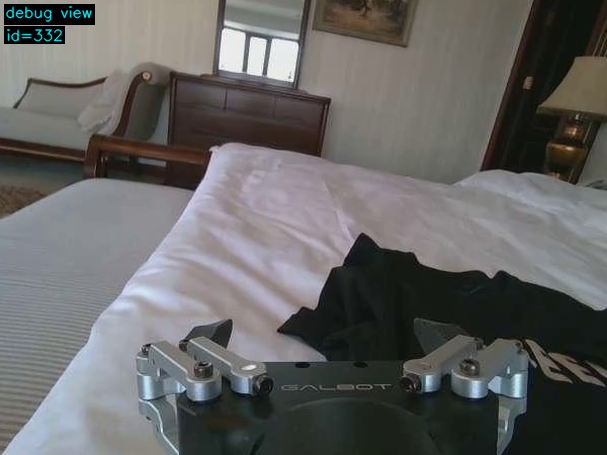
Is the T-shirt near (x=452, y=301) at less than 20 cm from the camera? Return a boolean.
False
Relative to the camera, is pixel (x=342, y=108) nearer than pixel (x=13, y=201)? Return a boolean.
False
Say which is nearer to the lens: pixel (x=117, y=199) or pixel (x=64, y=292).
Pixel (x=64, y=292).
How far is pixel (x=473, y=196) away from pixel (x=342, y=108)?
Around 227 cm.
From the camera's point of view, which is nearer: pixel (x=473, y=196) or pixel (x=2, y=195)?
Pixel (x=473, y=196).
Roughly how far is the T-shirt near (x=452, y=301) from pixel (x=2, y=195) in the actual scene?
Around 276 cm.
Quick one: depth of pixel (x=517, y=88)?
Around 340 cm.
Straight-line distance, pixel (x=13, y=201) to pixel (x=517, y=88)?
Around 382 cm.
